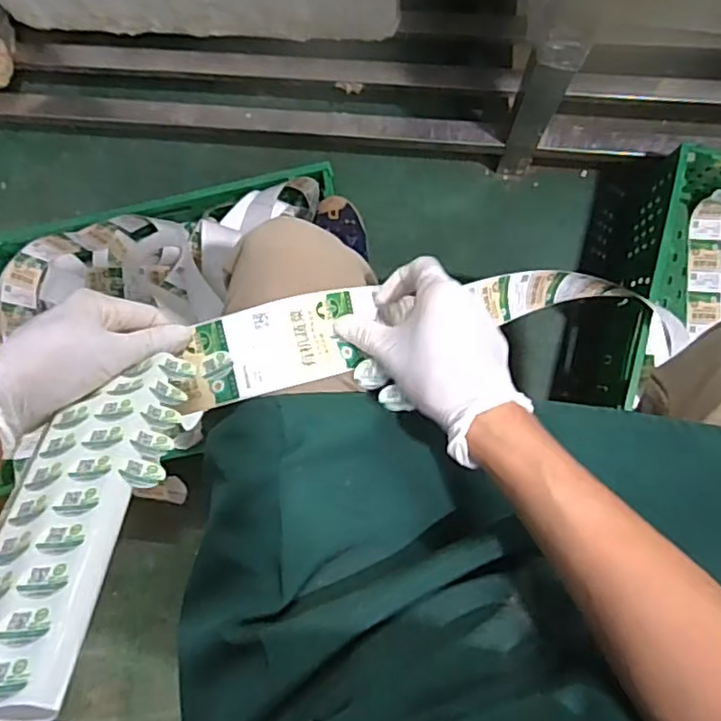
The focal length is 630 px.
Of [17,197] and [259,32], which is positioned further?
[17,197]

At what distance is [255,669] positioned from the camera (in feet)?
1.25

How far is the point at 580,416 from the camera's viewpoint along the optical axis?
46.9 centimetres

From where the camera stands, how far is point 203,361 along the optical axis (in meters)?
0.43

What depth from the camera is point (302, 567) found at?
39.7 centimetres

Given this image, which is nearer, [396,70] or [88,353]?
[88,353]

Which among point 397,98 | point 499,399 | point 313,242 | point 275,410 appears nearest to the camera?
point 499,399

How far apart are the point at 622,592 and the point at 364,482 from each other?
0.17 metres

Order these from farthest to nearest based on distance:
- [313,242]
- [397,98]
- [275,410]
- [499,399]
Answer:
[397,98] > [313,242] > [275,410] > [499,399]

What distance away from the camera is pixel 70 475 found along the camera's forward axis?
0.33 m

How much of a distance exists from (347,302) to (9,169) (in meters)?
1.14

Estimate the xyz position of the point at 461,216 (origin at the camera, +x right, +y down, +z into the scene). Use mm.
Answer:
(191, -277, 1174)

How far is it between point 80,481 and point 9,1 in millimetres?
1063

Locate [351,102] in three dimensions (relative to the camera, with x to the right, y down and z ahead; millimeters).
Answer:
(-17, -501, 1185)

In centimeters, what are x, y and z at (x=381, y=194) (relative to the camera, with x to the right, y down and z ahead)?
(4.0, -32.0, 118.4)

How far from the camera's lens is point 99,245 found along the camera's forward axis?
104.4cm

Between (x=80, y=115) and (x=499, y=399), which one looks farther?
(x=80, y=115)

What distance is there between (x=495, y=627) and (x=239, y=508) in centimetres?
17.8

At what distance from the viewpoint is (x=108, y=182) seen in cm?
128.0

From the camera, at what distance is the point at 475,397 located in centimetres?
35.8

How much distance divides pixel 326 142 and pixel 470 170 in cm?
27.5

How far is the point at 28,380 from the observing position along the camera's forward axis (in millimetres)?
356

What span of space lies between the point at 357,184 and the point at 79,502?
963 millimetres
